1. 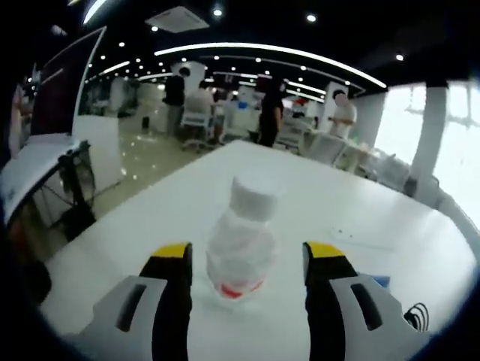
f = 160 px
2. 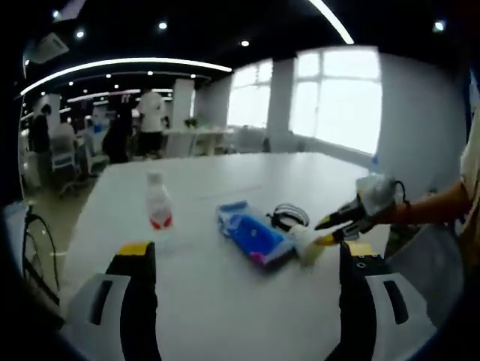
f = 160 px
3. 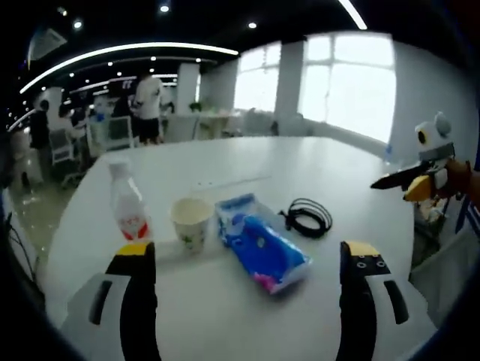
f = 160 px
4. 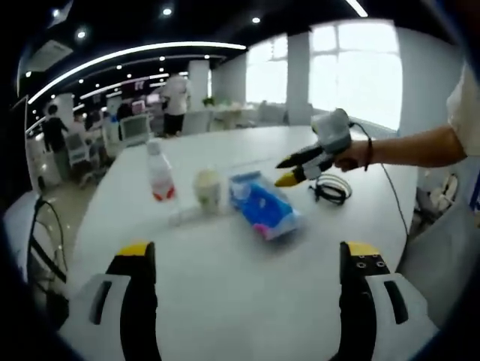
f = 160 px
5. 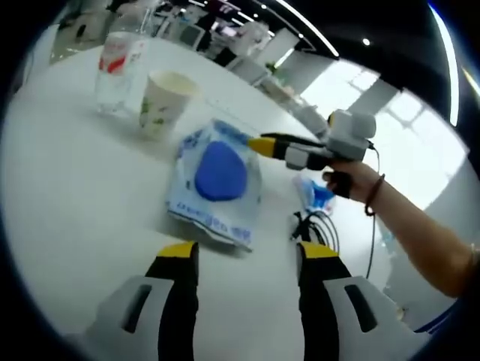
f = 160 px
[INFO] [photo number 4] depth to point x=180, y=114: 7.3 feet
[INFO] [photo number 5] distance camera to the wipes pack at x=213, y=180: 0.6 feet
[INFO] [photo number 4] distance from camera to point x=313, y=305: 0.5 feet
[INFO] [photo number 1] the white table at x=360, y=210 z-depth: 1.4 feet
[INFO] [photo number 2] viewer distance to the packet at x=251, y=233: 1.1 feet
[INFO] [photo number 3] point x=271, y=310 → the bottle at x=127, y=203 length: 0.8 feet
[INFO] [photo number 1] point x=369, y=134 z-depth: 11.4 feet
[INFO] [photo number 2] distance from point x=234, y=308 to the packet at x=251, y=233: 0.6 feet
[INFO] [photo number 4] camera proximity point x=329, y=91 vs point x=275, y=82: point x=329, y=91
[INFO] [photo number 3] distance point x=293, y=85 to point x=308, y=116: 2.4 feet
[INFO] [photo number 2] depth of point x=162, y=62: 11.3 feet
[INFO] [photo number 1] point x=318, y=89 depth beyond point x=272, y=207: 15.1 feet
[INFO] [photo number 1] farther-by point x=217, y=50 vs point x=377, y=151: 4.1 feet
